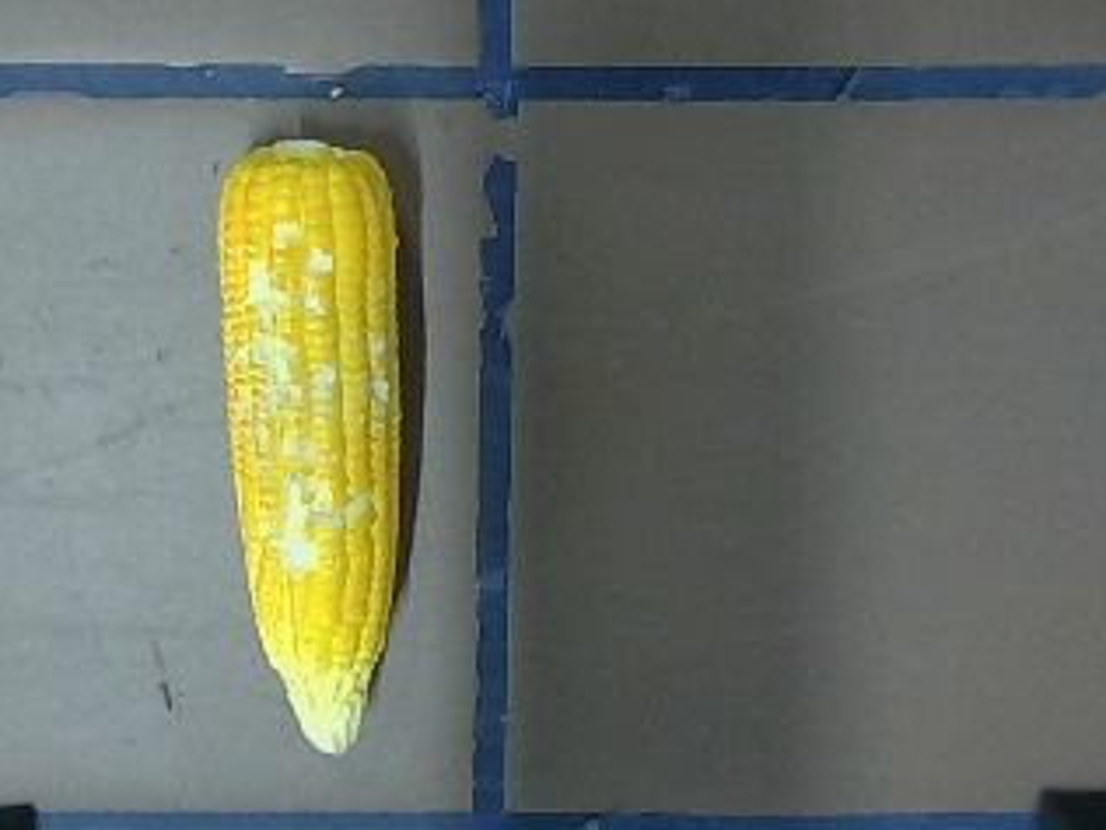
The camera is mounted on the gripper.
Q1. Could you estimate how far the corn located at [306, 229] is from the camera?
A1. Estimated at 445 mm.

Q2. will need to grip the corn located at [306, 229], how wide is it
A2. That'd be about 47 mm.

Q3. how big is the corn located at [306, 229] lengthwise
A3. Around 185 mm, longest side.

